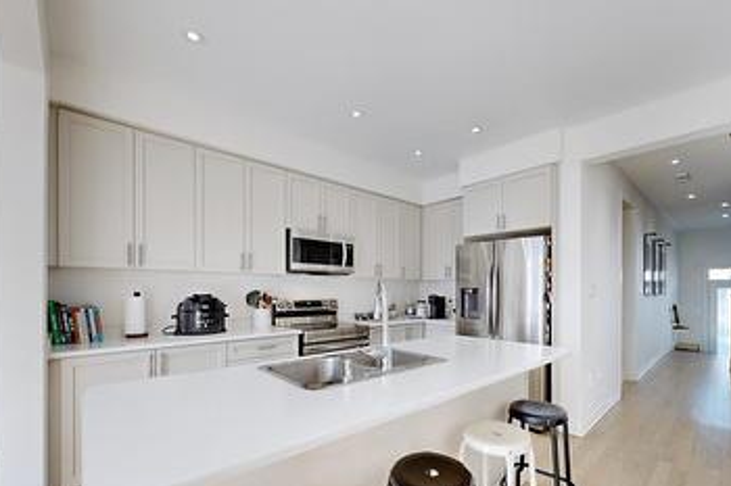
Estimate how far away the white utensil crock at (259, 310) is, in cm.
324.0
